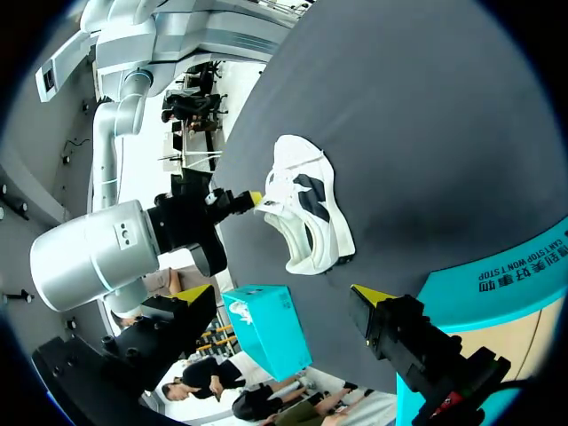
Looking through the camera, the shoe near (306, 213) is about 30.5 cm away.
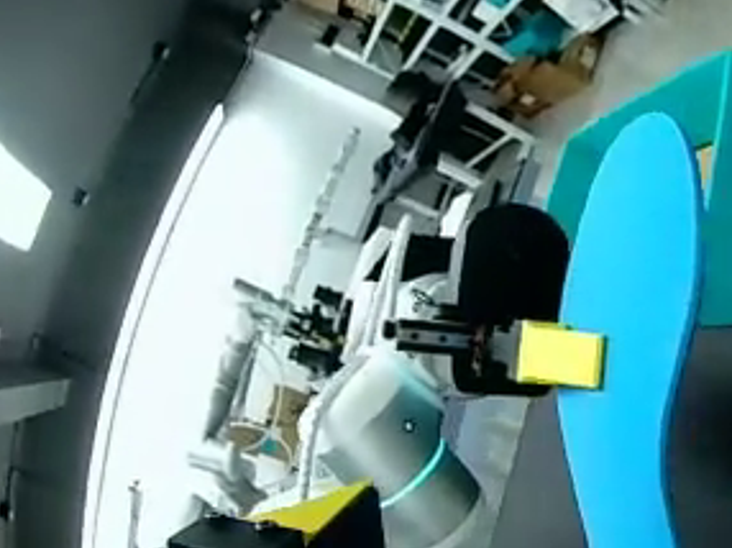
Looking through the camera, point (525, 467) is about 82.6 cm away.
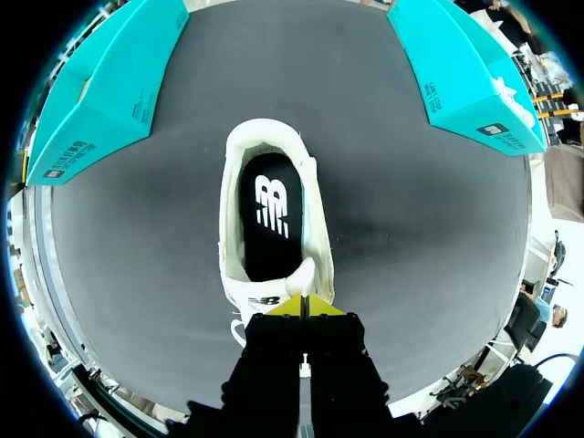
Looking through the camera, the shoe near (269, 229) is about 17.8 cm away.
